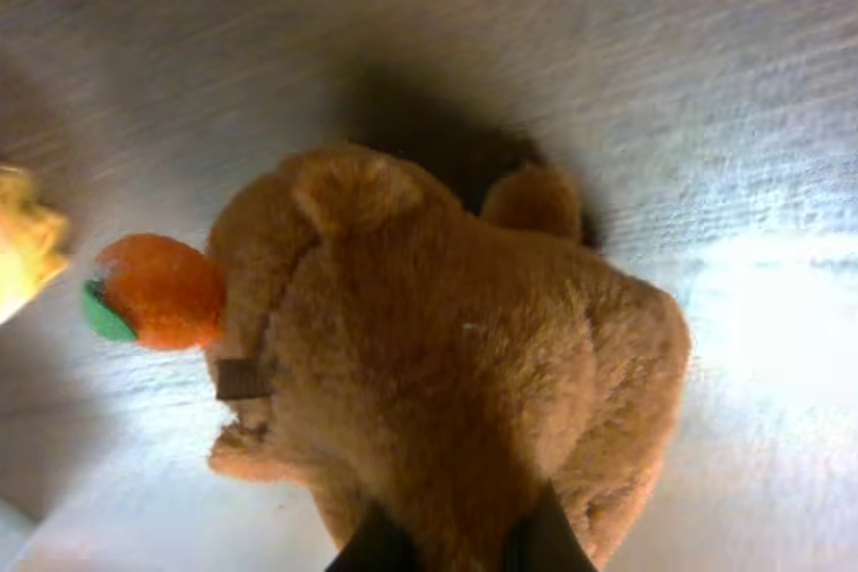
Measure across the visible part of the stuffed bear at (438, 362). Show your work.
Physical size: about 8.0 cm
Opposite edges: (222, 339), (682, 388)
Size in pixels = sqrt((682 - 222)^2 + (388 - 339)^2) = 463 px
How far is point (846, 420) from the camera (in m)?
0.18
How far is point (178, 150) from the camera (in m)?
0.14
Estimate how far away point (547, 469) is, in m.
0.07
